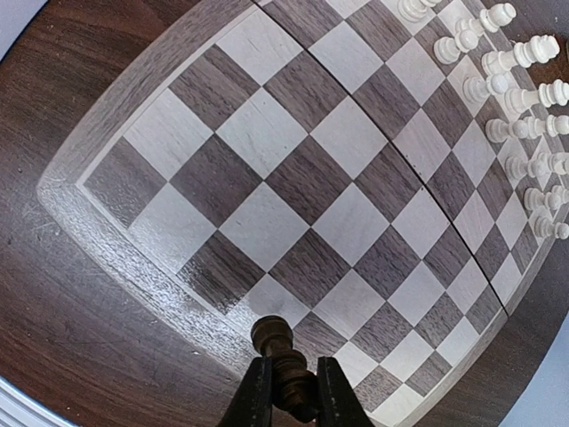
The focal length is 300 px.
is the surface at (500, 196) nearer to camera compared to the surface at (276, 206)
Return a boolean. Answer: false
Let me know the depth of the surface at (151, 366). Answer in mm. Answer: 156 millimeters
Which object lies further away from the lens, the surface at (489, 245) or the surface at (180, 262)? Answer: the surface at (489, 245)
Tell me the distance from the viewpoint to the surface at (364, 248). Answer in mm. Answer: 147 millimeters
What is the true 3D distance from the surface at (151, 366) to the surface at (130, 333) (mm)? Answer: 26 millimeters
Depth to the surface at (130, 333), please. Answer in mm. Answer: 151 millimeters
